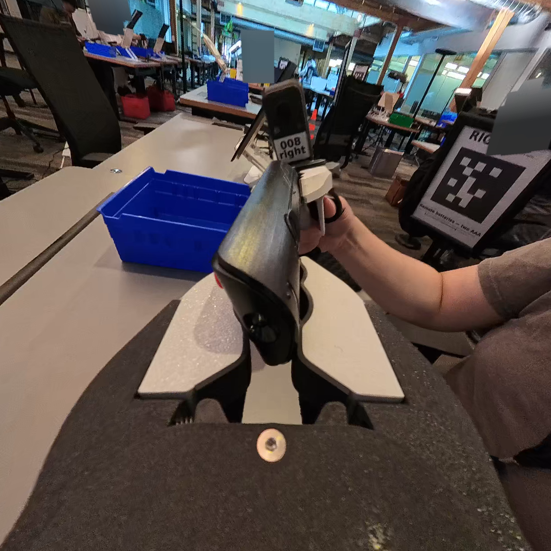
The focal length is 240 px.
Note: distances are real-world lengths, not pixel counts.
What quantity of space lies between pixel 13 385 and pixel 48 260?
8.92 inches

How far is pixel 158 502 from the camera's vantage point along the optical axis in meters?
0.042

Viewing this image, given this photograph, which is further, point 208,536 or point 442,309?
point 442,309

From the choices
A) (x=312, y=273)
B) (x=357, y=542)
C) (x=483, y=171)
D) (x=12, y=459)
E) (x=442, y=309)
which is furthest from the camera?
(x=483, y=171)

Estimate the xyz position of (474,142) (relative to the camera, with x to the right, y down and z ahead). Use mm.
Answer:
(512, -344, 623)

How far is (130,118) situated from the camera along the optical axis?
3770 mm

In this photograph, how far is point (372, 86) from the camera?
1.775 meters

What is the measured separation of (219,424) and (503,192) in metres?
0.847

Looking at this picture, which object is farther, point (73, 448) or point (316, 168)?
point (316, 168)

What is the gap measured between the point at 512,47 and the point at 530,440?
7.934 m

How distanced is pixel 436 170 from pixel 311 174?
70.5 cm

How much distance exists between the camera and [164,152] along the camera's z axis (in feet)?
3.157

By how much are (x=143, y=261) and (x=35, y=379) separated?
0.214 meters

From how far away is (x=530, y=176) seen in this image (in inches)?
22.33

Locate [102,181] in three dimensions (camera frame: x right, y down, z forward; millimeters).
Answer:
(-449, -245, 628)

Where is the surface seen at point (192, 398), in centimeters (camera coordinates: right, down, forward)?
(-2.1, 3.1, 6.2)

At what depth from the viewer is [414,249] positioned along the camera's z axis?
2.294m

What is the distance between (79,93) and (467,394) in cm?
165.8

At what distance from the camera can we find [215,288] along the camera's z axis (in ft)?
0.332

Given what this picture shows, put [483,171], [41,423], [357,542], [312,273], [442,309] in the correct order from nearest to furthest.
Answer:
1. [357,542]
2. [312,273]
3. [41,423]
4. [442,309]
5. [483,171]

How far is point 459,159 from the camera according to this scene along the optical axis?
66.3cm

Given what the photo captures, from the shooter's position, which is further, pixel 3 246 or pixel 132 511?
pixel 3 246

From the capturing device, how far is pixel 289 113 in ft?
0.874
